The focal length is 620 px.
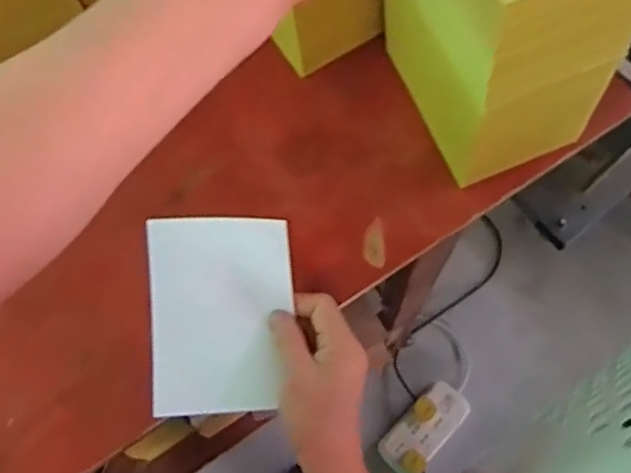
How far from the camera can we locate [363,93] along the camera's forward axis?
578 millimetres

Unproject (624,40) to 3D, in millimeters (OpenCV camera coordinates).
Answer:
(220, -140, 444)

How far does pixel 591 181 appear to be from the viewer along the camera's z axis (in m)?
1.21

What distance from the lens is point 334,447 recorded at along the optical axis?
43.8 cm

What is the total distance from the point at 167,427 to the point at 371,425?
519mm

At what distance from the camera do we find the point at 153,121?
0.29 m

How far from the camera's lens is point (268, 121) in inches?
22.91

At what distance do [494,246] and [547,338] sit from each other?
8.92 inches

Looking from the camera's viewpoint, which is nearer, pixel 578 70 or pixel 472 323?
pixel 578 70

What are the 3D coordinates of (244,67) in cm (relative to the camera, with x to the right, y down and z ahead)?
(-6.8, -16.3, 59.7)

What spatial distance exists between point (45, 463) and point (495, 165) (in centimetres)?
44.2

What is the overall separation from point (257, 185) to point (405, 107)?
0.498ft

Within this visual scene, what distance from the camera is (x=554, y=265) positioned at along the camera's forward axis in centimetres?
133.2

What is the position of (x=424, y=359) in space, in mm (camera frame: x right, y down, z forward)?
(239, 270, 1368)

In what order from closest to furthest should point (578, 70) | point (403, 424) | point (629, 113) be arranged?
point (578, 70) → point (629, 113) → point (403, 424)

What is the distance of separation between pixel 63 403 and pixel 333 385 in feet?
0.75

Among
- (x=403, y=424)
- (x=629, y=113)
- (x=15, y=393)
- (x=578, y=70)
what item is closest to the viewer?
(x=578, y=70)

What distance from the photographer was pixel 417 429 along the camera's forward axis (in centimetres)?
127.6

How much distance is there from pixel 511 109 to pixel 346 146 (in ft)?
0.50

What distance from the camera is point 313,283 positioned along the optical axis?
532 millimetres

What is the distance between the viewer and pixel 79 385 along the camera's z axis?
51.2cm

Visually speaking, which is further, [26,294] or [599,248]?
[599,248]

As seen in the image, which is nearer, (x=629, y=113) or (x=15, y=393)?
(x=15, y=393)
